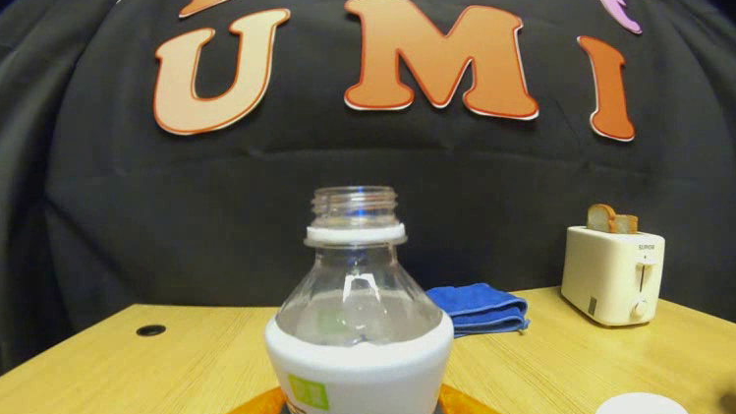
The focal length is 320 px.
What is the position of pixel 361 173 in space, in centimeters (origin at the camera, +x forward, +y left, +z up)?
(58.6, 1.2, 7.2)

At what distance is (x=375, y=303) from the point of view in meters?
0.09

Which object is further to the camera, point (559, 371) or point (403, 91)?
point (403, 91)

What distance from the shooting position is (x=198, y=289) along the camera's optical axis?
57.6 centimetres

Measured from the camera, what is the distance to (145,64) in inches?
20.61

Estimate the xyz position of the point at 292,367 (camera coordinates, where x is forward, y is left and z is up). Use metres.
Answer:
(0.079, 0.022, -0.053)

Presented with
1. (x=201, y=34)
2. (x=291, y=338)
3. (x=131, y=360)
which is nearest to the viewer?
(x=291, y=338)

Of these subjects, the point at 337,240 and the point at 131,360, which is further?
the point at 131,360

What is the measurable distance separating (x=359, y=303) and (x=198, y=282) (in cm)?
61.8

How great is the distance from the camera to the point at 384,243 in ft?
0.32

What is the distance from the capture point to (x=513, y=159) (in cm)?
59.5

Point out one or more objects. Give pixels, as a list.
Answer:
- uncapped water bottle (359,365)

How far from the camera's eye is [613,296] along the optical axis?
34.7 centimetres

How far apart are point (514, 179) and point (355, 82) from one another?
383 millimetres

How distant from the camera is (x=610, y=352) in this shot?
0.26 meters

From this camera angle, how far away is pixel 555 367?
0.25 m

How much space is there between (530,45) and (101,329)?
1114 millimetres

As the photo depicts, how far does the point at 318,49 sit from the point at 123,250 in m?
0.64
